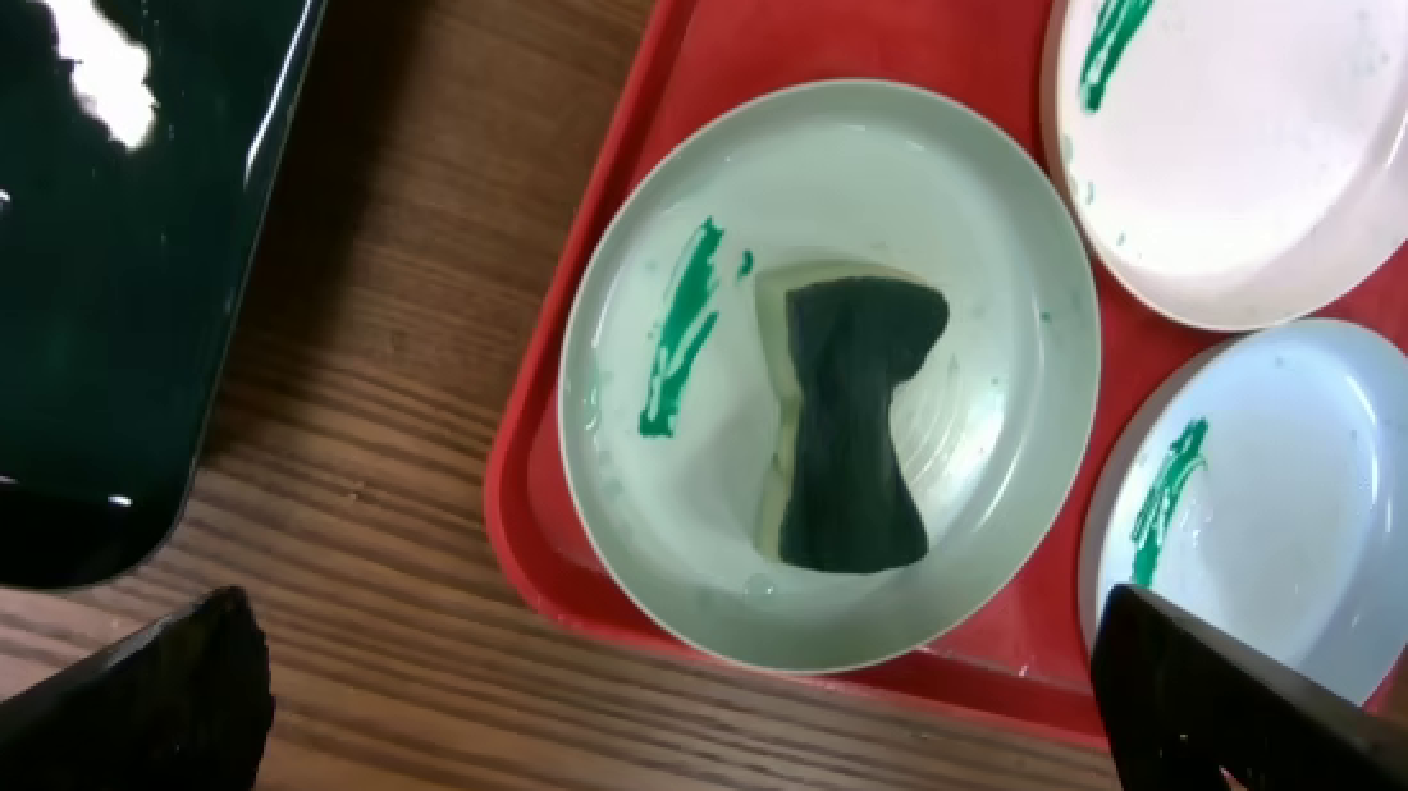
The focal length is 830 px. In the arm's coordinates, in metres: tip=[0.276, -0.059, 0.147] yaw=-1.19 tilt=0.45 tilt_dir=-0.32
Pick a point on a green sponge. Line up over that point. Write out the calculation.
Green sponge: at (853, 321)
Spot straight below the gripper: (521, 396)
Gap right in the picture ≈ 0.093 m
Gap up in the picture ≈ 0.022 m
Picture right, in the arm's axes = (cos(yaw), sin(yaw)) = (cos(-1.19), sin(-1.19)) = (0.372, -0.928)
Picture up, in the arm's axes = (-sin(yaw), cos(yaw)) = (0.928, 0.372)
Move = gap right · picture right + gap up · picture up = 0.093 · (0.372, -0.928) + 0.022 · (0.928, 0.372) = (0.055, -0.078) m
Target = tip + move = (0.276, -0.059) + (0.055, -0.078) = (0.331, -0.137) m
Distance to move = √(0.055² + (-0.078)²) = 0.095 m
Already lined up (within 0.02 m)? 0.095 ≥ 0.02, so no
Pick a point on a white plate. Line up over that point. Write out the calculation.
White plate: at (1258, 136)
Spot straight below the gripper: (521, 396)
Gap right in the picture ≈ 0.275 m
Gap up in the picture ≈ 0.086 m
Picture right, in the arm's axes = (cos(yaw), sin(yaw)) = (cos(-1.19), sin(-1.19)) = (0.372, -0.928)
Picture up, in the arm's axes = (-sin(yaw), cos(yaw)) = (0.928, 0.372)
Move = gap right · picture right + gap up · picture up = 0.275 · (0.372, -0.928) + 0.086 · (0.928, 0.372) = (0.182, -0.223) m
Target = tip + move = (0.276, -0.059) + (0.182, -0.223) = (0.458, -0.282) m
Distance to move = √(0.182² + (-0.223)²) = 0.288 m
Already lined up (within 0.02 m)? 0.288 ≥ 0.02, so no
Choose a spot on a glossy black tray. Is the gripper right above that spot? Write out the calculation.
Glossy black tray: at (70, 172)
Spot straight below the gripper: (521, 396)
Gap right in the picture ≈ -0.109 m
Gap up in the picture ≈ 0.061 m
Picture right, in the arm's axes = (cos(yaw), sin(yaw)) = (cos(-1.19), sin(-1.19)) = (0.372, -0.928)
Picture up, in the arm's axes = (-sin(yaw), cos(yaw)) = (0.928, 0.372)
Move = gap right · picture right + gap up · picture up = -0.109 · (0.372, -0.928) + 0.061 · (0.928, 0.372) = (0.016, 0.124) m
Target = tip + move = (0.276, -0.059) + (0.016, 0.124) = (0.292, 0.065) m
Distance to move = √(0.016² + 0.124²) = 0.125 m
Lined up (within 0.02 m)? 0.125 ≥ 0.02, so no
